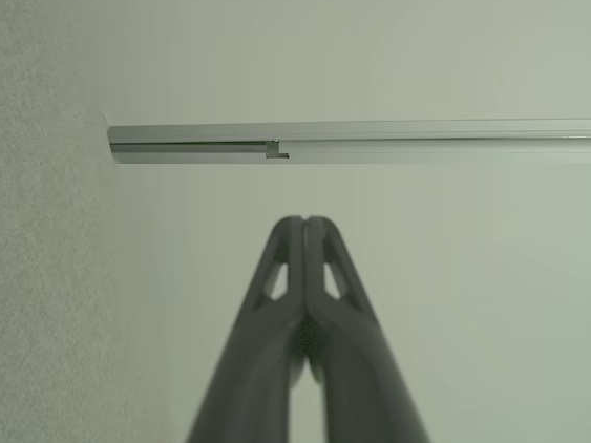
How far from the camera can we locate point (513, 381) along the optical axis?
1.036 metres

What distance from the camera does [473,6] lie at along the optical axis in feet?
2.160

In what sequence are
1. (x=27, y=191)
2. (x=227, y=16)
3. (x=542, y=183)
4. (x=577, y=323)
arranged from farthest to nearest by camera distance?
1. (x=577, y=323)
2. (x=542, y=183)
3. (x=227, y=16)
4. (x=27, y=191)

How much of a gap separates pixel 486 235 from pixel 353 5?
17.29 inches

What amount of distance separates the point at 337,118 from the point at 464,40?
20.6 centimetres

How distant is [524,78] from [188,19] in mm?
475

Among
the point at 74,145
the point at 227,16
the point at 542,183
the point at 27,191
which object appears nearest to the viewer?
the point at 27,191

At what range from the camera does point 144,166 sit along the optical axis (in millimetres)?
812

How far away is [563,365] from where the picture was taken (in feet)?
3.305

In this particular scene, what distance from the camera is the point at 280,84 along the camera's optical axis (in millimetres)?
729

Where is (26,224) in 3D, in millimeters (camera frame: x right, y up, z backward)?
(-149, -1, -291)

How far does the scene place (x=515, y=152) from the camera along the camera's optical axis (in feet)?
2.533

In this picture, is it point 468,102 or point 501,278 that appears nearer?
point 468,102

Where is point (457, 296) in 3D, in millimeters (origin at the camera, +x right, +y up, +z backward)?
(294, -134, -926)

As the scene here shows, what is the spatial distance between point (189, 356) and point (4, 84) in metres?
0.818

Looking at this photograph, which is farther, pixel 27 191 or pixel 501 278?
pixel 501 278

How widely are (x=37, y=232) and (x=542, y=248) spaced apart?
805 millimetres

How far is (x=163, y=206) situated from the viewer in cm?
85.0

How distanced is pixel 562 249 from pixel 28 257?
837 mm

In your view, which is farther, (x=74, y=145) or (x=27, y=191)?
(x=74, y=145)

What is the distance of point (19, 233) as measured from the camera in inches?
11.23

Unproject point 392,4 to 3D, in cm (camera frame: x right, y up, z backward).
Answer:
(12.9, 28.9, -66.4)

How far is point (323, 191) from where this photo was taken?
82.3cm
